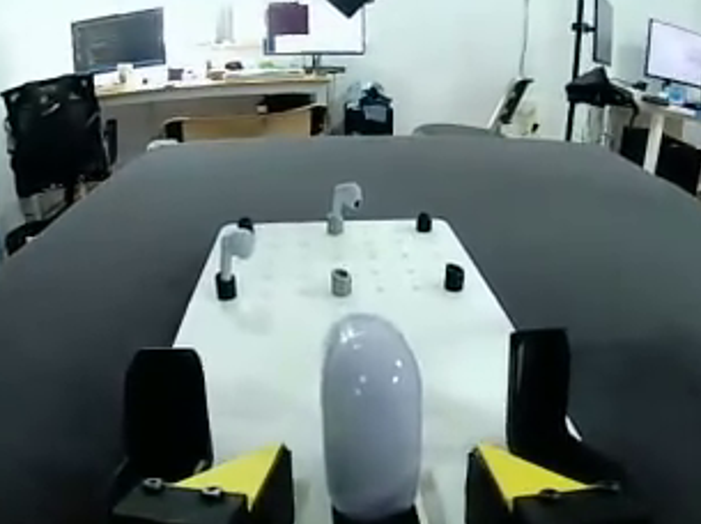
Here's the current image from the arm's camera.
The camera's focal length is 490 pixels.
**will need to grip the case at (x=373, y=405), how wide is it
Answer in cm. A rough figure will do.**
2 centimetres.

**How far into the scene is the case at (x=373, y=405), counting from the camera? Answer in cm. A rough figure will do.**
10 centimetres.

